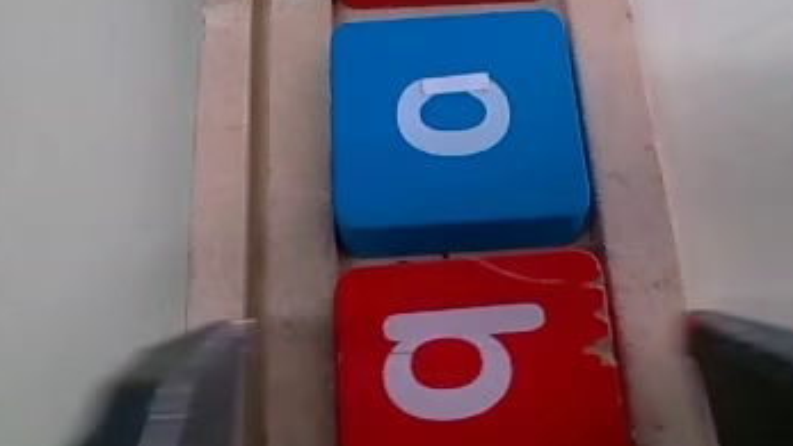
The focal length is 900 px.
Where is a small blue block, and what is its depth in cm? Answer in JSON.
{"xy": [458, 117], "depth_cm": 11.5}
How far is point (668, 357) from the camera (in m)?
0.11
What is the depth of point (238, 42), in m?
0.13
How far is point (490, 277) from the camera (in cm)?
10.6
